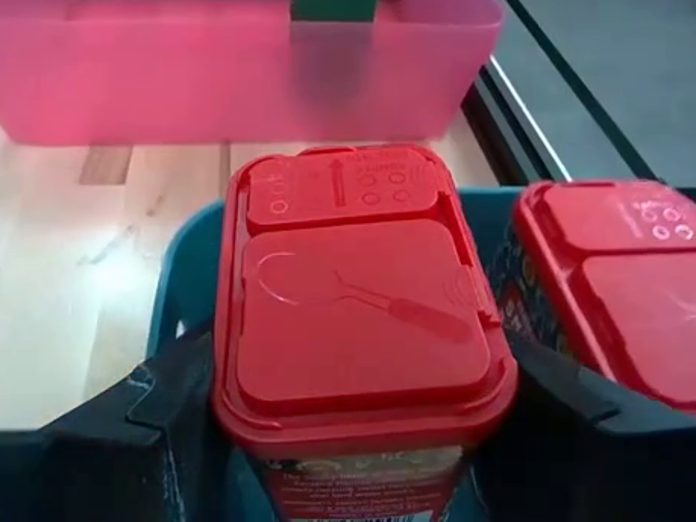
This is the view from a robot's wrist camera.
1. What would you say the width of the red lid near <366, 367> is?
Approximately 4.4 centimetres.
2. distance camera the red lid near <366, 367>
About 7.2 centimetres.
